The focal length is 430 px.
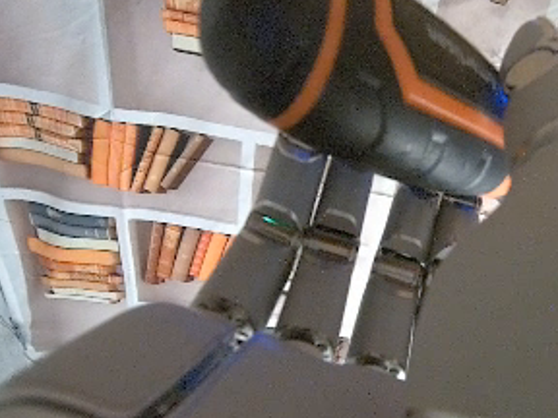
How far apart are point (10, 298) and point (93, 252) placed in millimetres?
172

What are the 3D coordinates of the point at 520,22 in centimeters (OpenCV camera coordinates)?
(28.7, -20.8, 48.4)

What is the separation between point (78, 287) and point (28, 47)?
0.324 metres

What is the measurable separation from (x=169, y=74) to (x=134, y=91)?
0.165 feet

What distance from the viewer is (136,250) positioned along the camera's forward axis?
0.706m

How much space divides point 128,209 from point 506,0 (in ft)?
1.830

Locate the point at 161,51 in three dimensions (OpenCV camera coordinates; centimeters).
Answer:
(-12.8, -16.8, 57.6)

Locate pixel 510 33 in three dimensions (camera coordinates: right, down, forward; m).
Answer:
(0.278, -0.197, 0.490)

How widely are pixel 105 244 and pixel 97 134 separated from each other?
0.159 m

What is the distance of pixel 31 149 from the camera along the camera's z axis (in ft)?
2.170

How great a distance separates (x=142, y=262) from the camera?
714 millimetres

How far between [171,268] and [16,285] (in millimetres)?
241

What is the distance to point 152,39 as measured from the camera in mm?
572

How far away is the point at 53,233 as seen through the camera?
0.715m

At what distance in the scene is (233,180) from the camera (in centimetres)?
63.2

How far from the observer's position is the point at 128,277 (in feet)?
2.397

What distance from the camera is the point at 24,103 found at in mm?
637

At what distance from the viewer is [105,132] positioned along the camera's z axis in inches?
24.89
